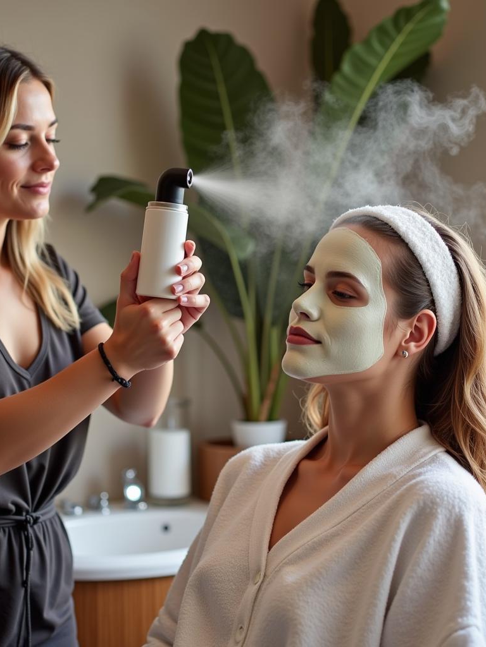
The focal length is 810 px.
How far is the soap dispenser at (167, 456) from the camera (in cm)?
260.5
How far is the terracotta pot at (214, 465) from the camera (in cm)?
263.9
